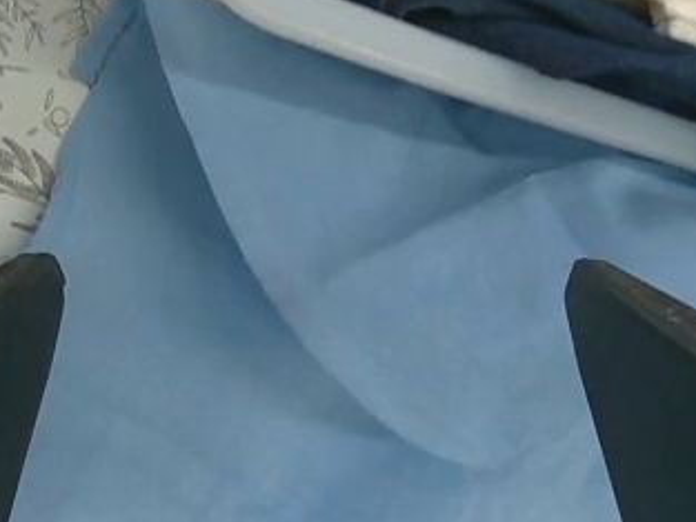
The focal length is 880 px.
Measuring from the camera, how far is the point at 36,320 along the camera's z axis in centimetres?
14.1

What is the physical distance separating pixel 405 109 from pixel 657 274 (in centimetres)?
8.6

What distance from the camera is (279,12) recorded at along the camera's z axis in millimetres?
196

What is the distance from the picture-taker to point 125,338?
11.20 inches

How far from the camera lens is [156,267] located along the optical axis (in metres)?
0.288

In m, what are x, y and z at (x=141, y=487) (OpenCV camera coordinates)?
(-0.067, 0.073, 0.287)

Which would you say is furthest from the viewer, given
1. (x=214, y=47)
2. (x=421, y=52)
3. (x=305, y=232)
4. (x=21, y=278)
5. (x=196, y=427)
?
(x=196, y=427)

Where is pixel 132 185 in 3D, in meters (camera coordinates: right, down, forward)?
(-0.071, -0.025, 0.284)

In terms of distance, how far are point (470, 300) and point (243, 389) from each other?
0.329ft

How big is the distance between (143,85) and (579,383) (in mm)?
165

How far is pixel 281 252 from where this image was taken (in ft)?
0.759

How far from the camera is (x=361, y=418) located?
318 mm

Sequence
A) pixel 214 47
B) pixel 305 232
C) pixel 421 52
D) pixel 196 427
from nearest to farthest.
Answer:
pixel 421 52, pixel 305 232, pixel 214 47, pixel 196 427

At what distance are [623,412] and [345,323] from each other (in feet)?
0.355

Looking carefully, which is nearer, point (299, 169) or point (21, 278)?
point (21, 278)

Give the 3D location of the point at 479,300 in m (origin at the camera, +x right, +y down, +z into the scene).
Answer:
(0.035, 0.010, 0.235)

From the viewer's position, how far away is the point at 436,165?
0.857ft

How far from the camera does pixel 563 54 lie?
0.213 m

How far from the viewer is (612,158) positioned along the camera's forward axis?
9.73 inches

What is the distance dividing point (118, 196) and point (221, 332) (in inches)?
2.25

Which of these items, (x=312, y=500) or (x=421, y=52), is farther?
(x=312, y=500)

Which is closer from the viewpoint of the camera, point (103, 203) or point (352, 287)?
point (352, 287)
